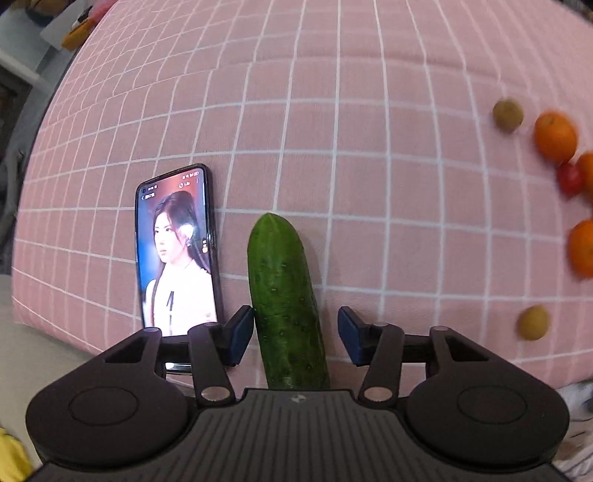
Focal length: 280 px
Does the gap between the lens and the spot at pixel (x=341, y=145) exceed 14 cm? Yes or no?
yes
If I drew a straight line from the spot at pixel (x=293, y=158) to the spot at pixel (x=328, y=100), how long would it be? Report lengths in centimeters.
6.0 cm
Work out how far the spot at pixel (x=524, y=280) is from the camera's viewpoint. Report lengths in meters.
0.163 m
